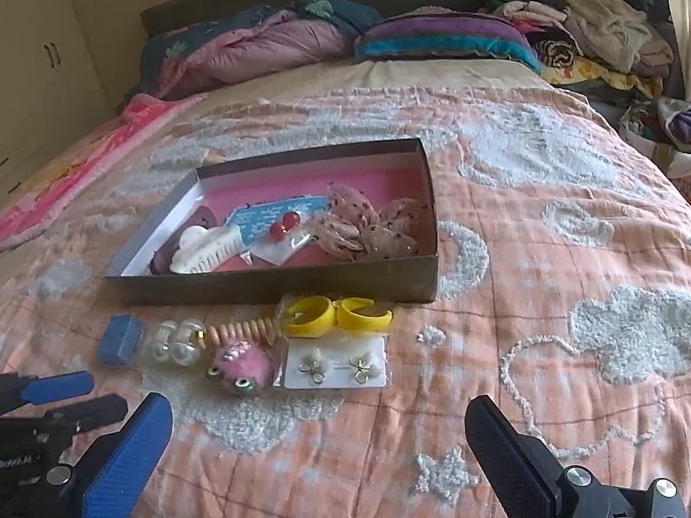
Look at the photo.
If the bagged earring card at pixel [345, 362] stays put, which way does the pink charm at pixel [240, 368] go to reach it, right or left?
right
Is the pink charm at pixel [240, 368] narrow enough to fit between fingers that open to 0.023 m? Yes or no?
no
